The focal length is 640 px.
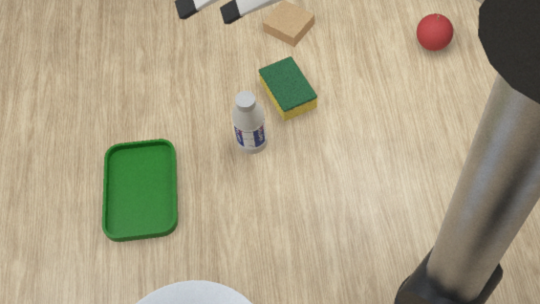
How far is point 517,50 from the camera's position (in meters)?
0.36

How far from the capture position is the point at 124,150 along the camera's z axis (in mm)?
1059

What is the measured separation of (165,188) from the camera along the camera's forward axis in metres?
1.02

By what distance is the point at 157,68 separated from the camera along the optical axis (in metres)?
1.15

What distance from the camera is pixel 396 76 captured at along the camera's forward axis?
3.621 ft

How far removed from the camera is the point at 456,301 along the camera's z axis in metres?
0.72

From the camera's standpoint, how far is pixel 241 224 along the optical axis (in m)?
0.98

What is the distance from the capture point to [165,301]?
90.8cm
